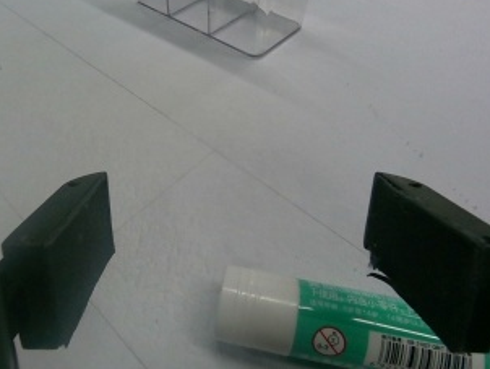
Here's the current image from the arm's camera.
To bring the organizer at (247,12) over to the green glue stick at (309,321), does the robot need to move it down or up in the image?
down
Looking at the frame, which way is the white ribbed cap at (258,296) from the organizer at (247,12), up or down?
down
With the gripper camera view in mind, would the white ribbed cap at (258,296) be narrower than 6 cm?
yep
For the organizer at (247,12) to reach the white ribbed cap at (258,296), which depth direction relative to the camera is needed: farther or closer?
closer
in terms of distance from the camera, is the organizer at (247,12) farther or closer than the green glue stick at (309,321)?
farther
